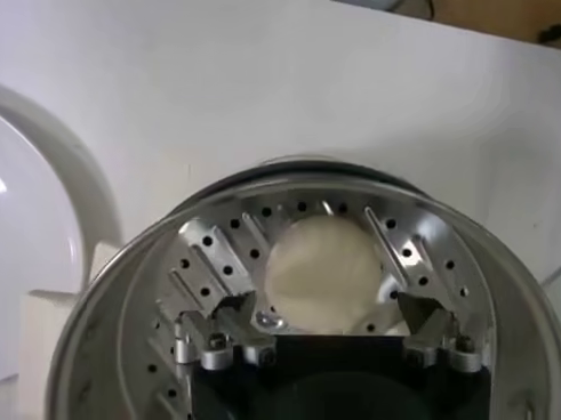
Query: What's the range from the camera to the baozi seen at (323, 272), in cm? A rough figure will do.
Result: 23 centimetres
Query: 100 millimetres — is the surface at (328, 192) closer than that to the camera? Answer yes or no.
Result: No
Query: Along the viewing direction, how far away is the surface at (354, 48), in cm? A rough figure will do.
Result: 38 centimetres
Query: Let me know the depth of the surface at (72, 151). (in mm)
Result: 398 millimetres
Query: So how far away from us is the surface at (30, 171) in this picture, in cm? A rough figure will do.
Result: 39 centimetres
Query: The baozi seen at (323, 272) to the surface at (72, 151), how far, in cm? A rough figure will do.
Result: 31 centimetres
